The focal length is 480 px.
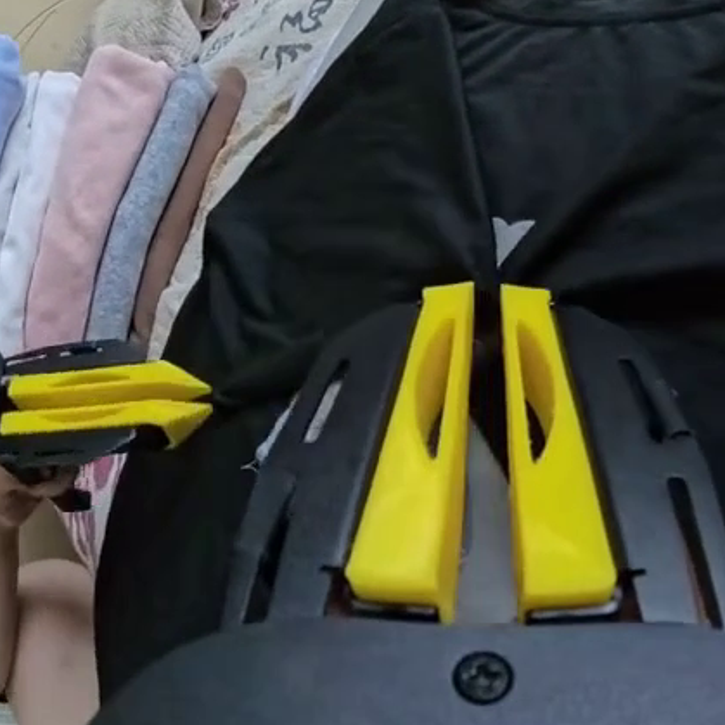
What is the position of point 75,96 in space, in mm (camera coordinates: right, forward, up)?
(-328, 443, 265)

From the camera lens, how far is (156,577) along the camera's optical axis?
13.29 inches

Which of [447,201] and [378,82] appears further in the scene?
[378,82]

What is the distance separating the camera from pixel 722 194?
135mm

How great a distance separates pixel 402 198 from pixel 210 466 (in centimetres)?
20.7

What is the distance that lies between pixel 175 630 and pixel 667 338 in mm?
346

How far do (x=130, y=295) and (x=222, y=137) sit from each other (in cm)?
20.5

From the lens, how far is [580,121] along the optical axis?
195 millimetres

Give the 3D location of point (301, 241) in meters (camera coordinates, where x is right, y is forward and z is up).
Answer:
(-0.041, 0.313, 0.077)

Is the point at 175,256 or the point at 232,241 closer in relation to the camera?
the point at 232,241

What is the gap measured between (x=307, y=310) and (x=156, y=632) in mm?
262

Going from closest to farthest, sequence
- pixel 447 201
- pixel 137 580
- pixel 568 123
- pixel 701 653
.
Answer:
1. pixel 701 653
2. pixel 568 123
3. pixel 447 201
4. pixel 137 580

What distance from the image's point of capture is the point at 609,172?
174 millimetres

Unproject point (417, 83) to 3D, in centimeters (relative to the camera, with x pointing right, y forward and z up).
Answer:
(2.9, 28.2, 17.9)

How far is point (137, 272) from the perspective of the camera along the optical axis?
0.48 meters

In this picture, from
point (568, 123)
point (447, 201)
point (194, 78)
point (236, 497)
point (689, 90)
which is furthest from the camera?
point (194, 78)

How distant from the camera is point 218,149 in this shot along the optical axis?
20.78 inches

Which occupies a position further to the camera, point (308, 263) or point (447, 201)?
point (308, 263)

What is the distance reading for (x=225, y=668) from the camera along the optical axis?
53mm

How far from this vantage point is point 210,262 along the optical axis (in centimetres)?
38.7

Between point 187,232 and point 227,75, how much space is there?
203 mm

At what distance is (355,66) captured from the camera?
1.108ft

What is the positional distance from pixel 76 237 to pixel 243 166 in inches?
7.12
